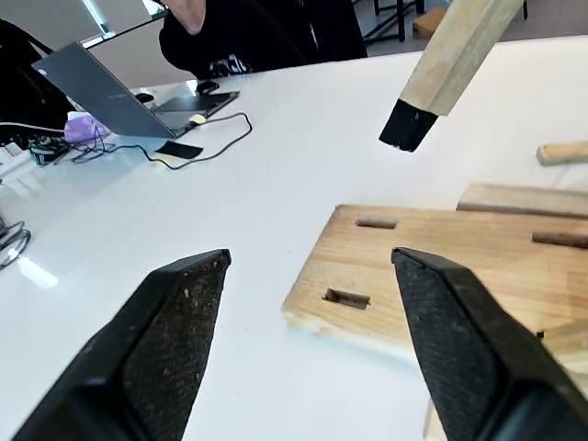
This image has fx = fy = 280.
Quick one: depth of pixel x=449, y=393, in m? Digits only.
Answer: 0.064
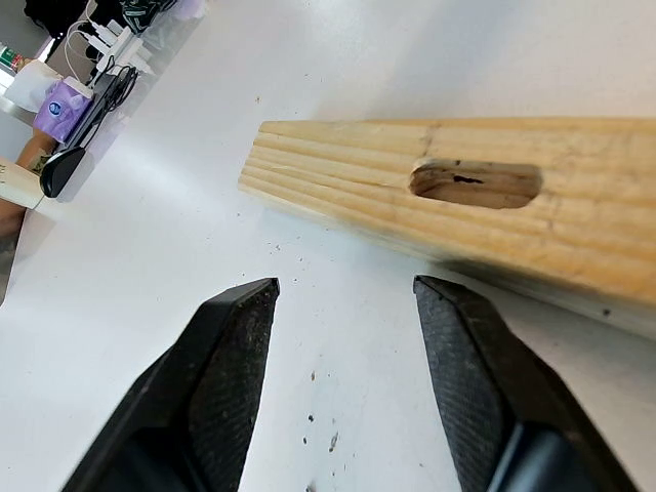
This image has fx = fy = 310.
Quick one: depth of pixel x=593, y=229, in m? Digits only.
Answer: 0.064
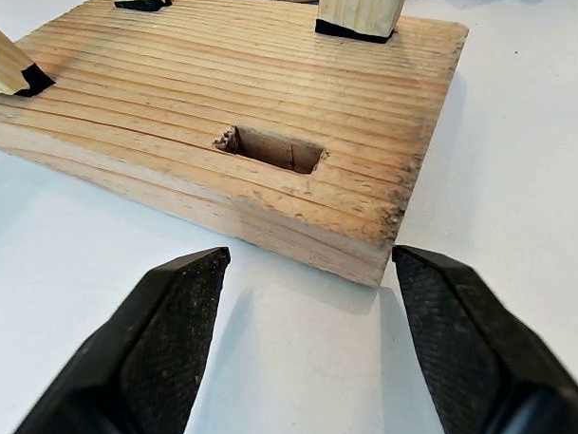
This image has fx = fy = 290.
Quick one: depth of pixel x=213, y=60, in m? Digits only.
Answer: 0.155
